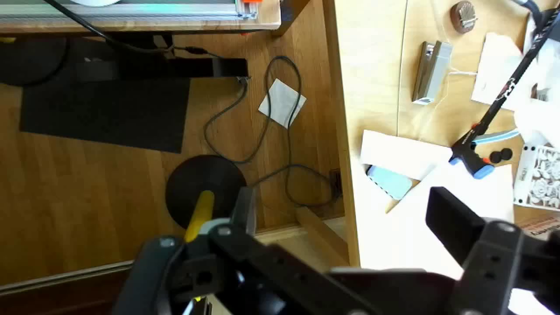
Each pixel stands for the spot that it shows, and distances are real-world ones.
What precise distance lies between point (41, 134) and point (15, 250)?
0.520 meters

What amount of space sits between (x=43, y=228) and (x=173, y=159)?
0.627m

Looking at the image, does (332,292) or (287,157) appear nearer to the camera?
(332,292)

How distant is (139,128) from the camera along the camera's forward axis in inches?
56.47

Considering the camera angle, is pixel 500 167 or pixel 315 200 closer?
pixel 500 167

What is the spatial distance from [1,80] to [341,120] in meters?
1.404

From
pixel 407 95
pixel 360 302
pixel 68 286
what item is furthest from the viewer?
pixel 68 286

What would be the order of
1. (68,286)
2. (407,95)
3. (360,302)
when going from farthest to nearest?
1. (68,286)
2. (407,95)
3. (360,302)

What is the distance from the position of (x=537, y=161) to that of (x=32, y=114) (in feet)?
5.787

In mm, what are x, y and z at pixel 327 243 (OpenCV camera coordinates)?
(167, 305, 1163)

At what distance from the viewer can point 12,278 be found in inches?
55.00

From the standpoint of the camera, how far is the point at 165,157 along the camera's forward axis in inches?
57.90

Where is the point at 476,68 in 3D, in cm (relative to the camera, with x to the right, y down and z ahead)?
(44.4, -20.8, 73.3)

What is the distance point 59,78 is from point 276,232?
3.776 feet

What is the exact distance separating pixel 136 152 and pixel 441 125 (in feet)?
4.068

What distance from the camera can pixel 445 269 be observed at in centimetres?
78.8

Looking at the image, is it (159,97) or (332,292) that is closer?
(332,292)

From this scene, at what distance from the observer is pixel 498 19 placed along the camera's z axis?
2.371 feet

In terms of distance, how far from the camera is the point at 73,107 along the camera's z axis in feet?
4.508

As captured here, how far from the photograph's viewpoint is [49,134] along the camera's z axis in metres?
1.369

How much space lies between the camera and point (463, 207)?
0.431ft

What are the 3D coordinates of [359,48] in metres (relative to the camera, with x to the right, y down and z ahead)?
(0.164, -0.234, 0.679)

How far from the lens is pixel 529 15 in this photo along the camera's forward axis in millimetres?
731
